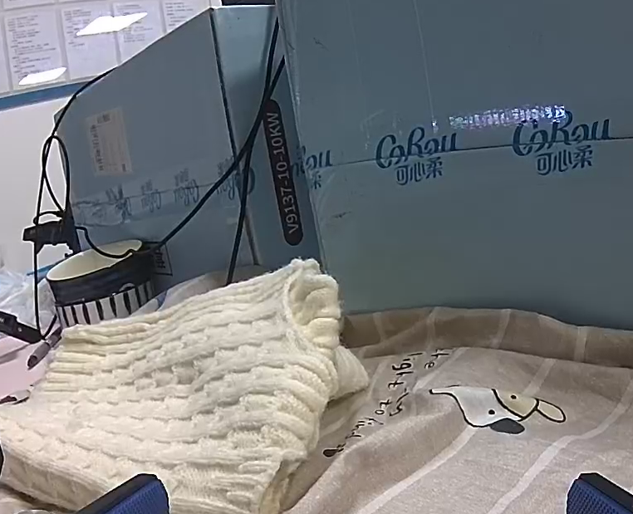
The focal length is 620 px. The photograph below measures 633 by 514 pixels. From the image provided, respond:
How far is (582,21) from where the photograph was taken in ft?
0.89

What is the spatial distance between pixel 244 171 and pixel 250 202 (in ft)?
0.08

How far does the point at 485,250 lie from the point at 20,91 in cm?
206.1

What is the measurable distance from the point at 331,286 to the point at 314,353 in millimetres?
44

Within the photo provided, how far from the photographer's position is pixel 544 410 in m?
0.28

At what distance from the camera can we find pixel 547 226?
310 millimetres

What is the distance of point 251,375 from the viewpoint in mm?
270

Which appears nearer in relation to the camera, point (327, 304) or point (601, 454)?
point (601, 454)

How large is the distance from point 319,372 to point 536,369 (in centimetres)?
11.9

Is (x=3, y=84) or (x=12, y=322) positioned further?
(x=3, y=84)

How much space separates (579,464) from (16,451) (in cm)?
26.2

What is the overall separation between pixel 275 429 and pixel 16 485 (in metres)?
0.15

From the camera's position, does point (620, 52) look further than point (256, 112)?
No

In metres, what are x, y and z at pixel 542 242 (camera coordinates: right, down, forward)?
(0.119, -0.009, 0.314)

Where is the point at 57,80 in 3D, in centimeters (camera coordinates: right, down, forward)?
(-93.2, -65.3, 204.0)

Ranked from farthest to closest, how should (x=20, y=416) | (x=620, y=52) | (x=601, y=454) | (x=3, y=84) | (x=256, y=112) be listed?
(x=3, y=84)
(x=256, y=112)
(x=20, y=416)
(x=620, y=52)
(x=601, y=454)

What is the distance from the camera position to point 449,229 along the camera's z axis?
0.35 meters

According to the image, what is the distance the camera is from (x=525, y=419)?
272 millimetres

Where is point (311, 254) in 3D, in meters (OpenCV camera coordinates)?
(-0.004, -0.002, 0.499)

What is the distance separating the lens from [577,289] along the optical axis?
30.6 centimetres

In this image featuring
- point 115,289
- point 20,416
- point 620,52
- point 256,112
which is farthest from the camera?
point 115,289

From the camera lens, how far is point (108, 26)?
7.083 ft

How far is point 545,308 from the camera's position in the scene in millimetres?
320
